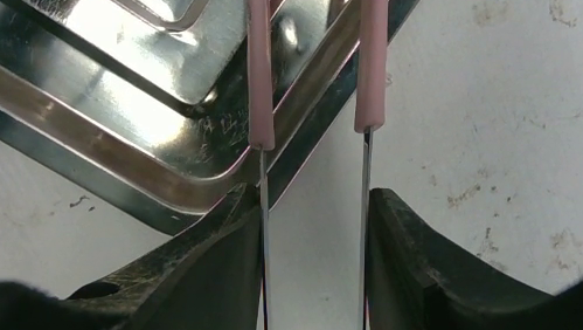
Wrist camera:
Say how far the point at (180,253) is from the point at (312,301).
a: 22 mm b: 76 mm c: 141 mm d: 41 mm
c
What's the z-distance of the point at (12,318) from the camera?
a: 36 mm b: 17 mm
a
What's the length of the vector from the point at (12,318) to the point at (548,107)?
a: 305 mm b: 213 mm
b
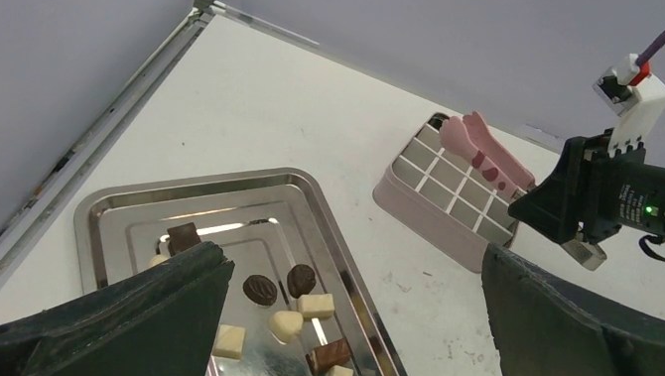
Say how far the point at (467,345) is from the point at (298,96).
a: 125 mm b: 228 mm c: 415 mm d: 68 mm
c
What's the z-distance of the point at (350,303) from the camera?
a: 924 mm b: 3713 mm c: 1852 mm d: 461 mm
d
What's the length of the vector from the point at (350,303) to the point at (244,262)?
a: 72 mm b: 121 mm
b
